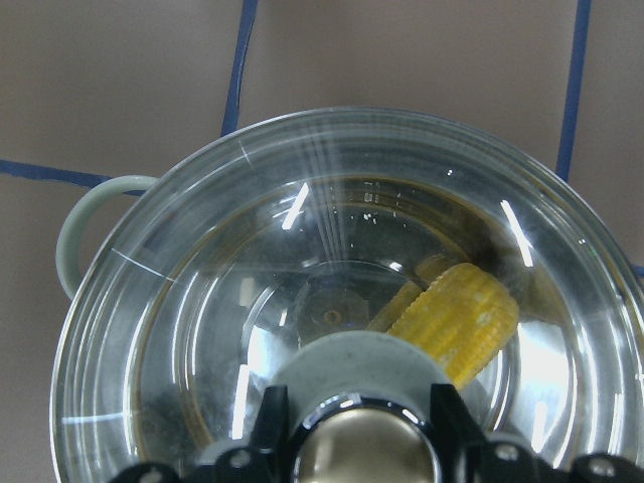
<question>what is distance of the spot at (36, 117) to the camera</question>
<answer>around 32.7 cm</answer>
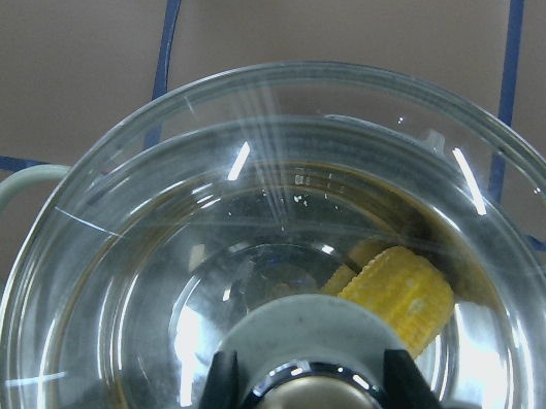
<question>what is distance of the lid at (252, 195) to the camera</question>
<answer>around 24.3 cm</answer>
